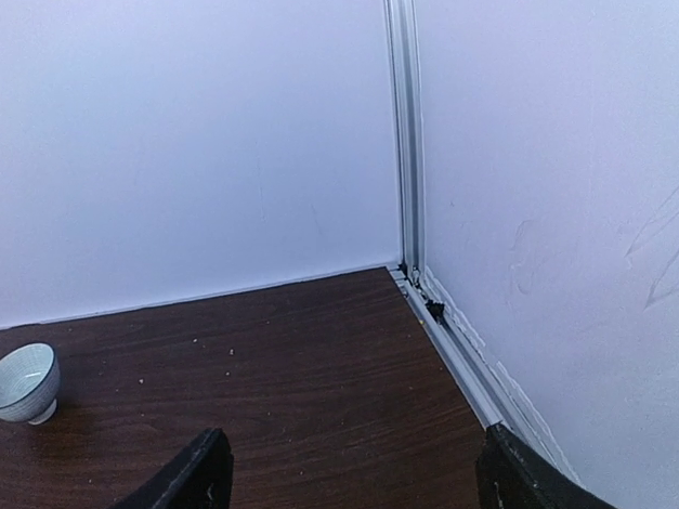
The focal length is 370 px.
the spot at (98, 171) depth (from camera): 43.6 cm.
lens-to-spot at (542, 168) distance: 25.5 cm.
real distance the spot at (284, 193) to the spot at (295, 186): 1.8 cm.
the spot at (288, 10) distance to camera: 40.3 cm.
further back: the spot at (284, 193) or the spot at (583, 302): The spot at (284, 193).
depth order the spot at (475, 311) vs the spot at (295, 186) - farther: The spot at (295, 186).
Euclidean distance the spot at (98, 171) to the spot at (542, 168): 53.7 cm.
